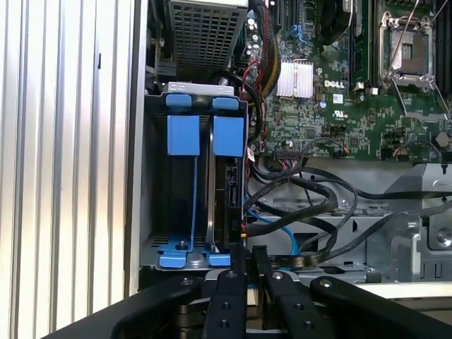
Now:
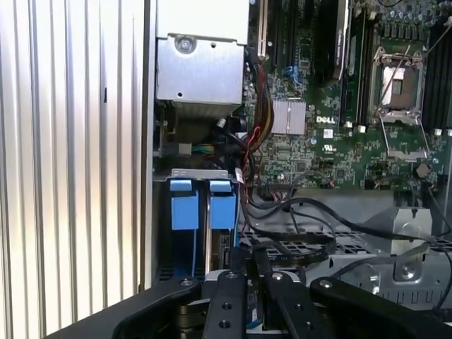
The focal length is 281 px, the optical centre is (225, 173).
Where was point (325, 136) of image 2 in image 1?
[334, 101]
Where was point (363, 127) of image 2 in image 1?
[375, 89]
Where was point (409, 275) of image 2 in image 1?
[447, 242]
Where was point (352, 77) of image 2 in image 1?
[360, 36]
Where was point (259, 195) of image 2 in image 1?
[266, 167]
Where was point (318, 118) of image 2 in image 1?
[327, 82]
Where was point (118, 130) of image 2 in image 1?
[111, 95]
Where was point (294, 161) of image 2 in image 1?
[303, 127]
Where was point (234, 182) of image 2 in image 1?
[242, 101]
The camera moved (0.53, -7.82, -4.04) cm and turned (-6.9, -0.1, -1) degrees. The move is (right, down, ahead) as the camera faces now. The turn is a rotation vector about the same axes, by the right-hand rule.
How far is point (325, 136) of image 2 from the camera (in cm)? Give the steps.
Same point in image 1: (334, 101)
Lens distortion: small
Without the rotation = (334, 101) rotated by (6.9, 0.1, 1) degrees = (340, 66)
Disparity in y = 66 - 136 = -70 px
Pixels from centre = 66 - 173 = -107 px
Depth = (focal length * move down - pixels from centre * move ahead) / disparity = (281 * (-7.82) - (-107) * (-4.04)) / (-70) = (-2197.42 - 432.28) / (-70) = -2629.7 / (-70) = 37.6 cm
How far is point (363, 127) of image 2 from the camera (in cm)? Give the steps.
Same point in image 1: (375, 89)
Lens distortion: small
Without the rotation = (375, 89) rotated by (6.9, 0.1, 1) degrees = (384, 53)
Disparity in y = 53 - 127 = -74 px
Pixels from centre = 53 - 173 = -120 px
Depth = (focal length * move down - pixels from centre * move ahead) / disparity = (281 * (-7.82) - (-120) * (-4.04)) / (-74) = (-2197.42 - 484.8) / (-74) = -2682.22 / (-74) = 36.2 cm
